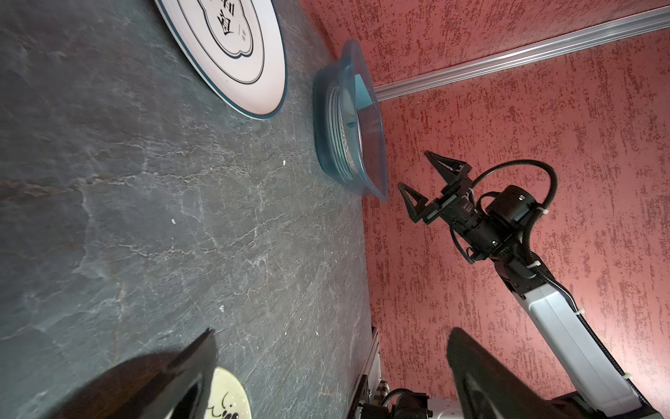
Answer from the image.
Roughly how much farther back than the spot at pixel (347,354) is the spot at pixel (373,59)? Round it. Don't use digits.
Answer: Six inches
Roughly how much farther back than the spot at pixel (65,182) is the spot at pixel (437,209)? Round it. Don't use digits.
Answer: Thirteen inches
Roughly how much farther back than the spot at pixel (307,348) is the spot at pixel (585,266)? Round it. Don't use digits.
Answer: Eleven inches
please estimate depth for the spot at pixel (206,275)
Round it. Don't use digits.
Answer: Seven inches
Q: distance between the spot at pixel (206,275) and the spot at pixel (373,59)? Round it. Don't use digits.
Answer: Twenty-six inches
